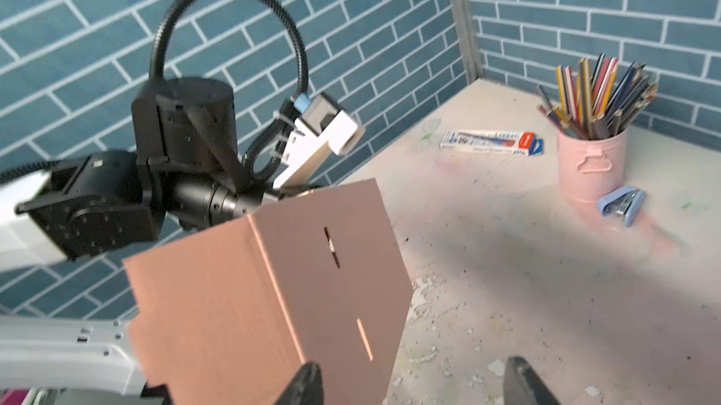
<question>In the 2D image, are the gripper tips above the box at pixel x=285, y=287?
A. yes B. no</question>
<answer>B. no</answer>
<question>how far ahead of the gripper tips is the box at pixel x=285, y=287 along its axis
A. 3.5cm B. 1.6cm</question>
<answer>A. 3.5cm</answer>
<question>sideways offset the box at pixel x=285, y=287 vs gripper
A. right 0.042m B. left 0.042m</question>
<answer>B. left 0.042m</answer>
